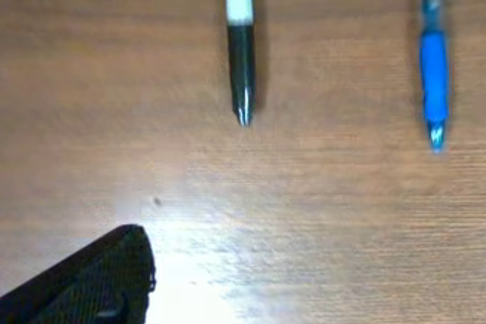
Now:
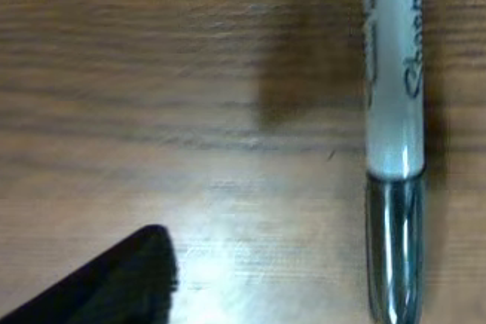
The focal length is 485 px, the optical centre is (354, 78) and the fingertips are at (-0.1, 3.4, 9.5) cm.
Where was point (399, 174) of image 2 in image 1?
[240, 20]
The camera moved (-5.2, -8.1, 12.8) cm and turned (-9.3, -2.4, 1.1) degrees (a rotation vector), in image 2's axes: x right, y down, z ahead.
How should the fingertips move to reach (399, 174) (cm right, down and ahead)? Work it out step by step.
In image 1: (240, 20)
Lens distortion: small
Without the rotation = (240, 20) rotated by (9.3, 2.4, -1.1) degrees = (256, -59)
Parallax in y = -59 - 174 = -233 px
Pixels from centre = -59 - 78 = -137 px
Depth = (focal length × move down - pixels from centre × move ahead) / parallax = (485 × (-8.1) - (-137) × 12.8) / (-233) = (-3928.5 - (-1753.6)) / (-233) = -2174.9 / (-233) = 9.3 cm
Right of the camera = (x - centre x) × depth / focal length = (399 - 354) × 9.3 / 485 = 0.9 cm
Down from the camera = (y - centre y) × depth / focal length = (174 - 78) × 9.3 / 485 = 1.8 cm
Offset = (right, down, depth) - fingertips = (0.9, 1.8, 9.3) - (-0.1, 3.4, 9.5) = (1.0, -1.6, -0.2) cm
Would the fingertips close on that exact spot? maybe
